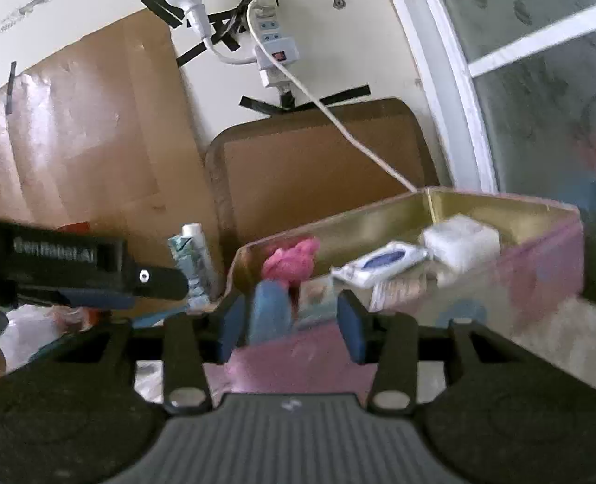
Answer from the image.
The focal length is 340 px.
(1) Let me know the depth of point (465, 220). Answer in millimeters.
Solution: 381 mm
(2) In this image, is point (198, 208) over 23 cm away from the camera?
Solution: Yes
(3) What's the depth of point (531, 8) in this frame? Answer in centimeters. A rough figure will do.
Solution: 26 cm
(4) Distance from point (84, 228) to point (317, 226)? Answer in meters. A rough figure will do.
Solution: 0.39 m
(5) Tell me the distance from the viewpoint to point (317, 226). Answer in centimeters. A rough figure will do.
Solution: 48 cm
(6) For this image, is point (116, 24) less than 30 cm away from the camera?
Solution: No
